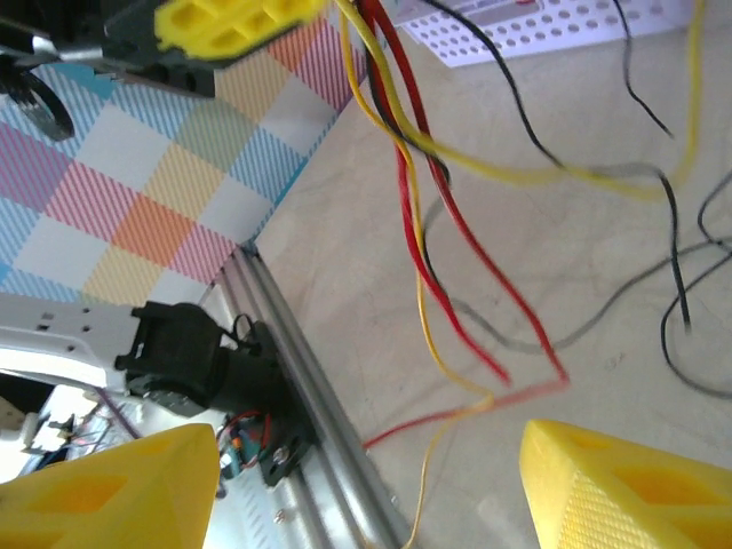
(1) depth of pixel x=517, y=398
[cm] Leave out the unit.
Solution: 27.4
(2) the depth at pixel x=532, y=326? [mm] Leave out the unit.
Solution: 287
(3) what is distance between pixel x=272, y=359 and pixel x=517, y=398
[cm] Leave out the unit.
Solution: 27.7
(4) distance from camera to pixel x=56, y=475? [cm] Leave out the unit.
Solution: 7.0
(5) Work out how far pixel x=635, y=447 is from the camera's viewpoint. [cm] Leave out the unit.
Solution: 7.6
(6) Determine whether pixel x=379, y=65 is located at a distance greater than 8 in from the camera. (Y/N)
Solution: N.
